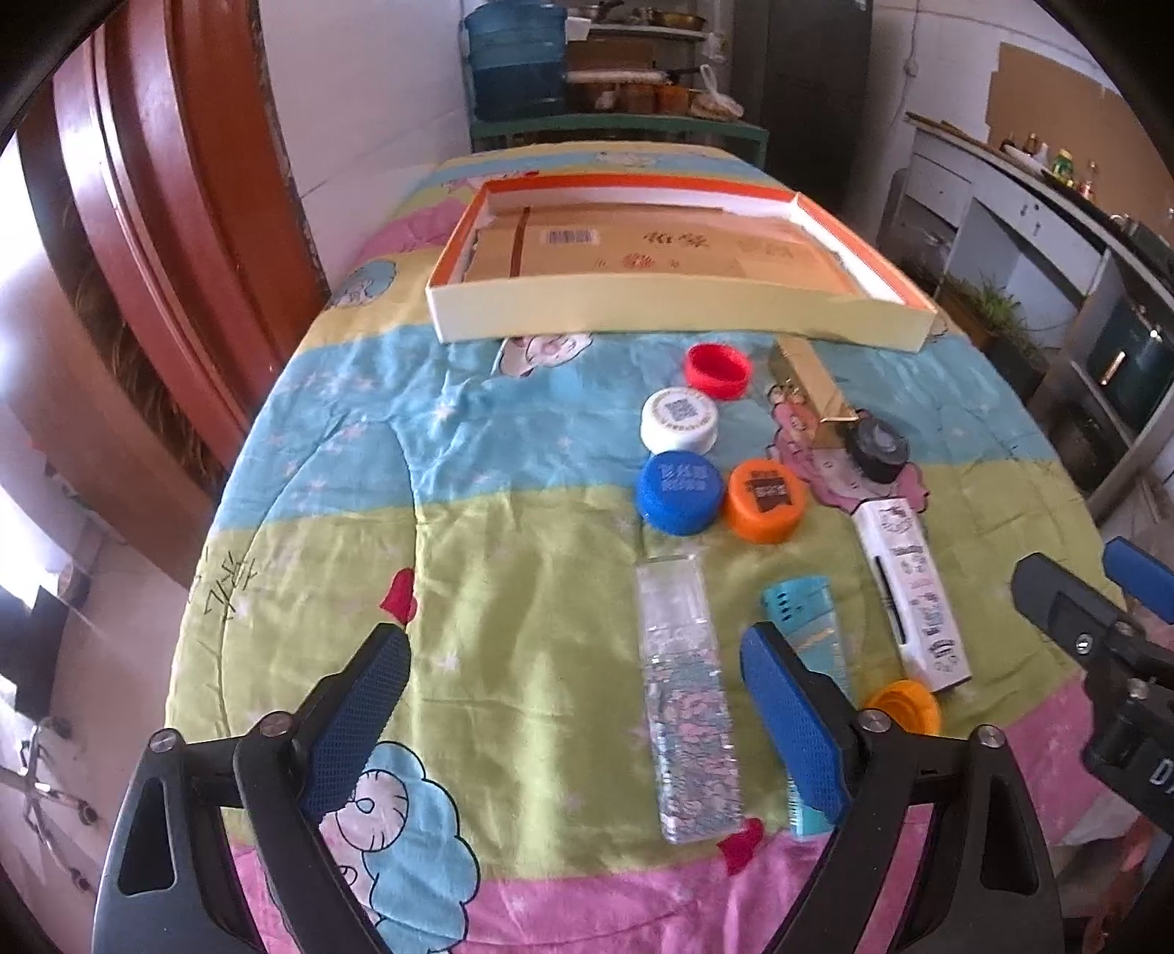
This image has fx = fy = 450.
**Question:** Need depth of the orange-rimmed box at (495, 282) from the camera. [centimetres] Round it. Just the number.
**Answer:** 19

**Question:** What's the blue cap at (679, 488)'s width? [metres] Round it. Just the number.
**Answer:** 0.03

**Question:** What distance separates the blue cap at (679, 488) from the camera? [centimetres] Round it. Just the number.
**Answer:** 15

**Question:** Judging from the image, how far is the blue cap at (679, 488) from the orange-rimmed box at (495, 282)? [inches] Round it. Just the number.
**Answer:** 5

